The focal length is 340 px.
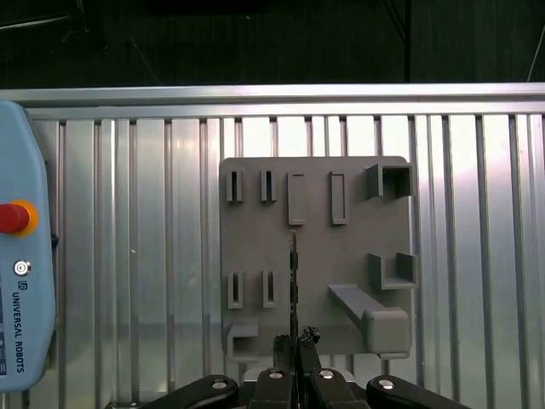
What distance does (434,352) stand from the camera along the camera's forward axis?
0.373 meters

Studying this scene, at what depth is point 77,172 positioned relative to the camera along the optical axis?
373 millimetres

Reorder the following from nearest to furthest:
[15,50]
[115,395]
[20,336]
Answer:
[20,336] < [115,395] < [15,50]

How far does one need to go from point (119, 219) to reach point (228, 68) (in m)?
0.926

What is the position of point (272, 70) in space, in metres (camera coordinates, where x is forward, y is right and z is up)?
(1.156, 0.006, 0.476)

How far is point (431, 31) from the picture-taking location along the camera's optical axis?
1.180 meters

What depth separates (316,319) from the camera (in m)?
0.368

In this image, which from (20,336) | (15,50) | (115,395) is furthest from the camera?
(15,50)

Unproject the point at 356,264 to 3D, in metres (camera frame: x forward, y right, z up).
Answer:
(0.370, 0.093, -0.061)

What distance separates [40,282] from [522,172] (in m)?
0.535

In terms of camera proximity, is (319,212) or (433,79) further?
(433,79)

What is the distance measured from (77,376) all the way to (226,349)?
165mm

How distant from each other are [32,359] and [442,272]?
439mm

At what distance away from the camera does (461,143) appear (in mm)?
384

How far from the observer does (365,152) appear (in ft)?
1.248

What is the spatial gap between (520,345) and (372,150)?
275mm

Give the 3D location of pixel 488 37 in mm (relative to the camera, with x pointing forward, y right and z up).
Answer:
(1186, 772, 608)

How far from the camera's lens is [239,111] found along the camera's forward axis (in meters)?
0.379

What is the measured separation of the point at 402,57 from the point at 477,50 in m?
0.274

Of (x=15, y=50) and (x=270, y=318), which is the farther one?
(x=15, y=50)

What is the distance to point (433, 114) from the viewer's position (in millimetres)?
385

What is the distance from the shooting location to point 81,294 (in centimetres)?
36.9

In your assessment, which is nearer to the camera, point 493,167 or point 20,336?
point 20,336
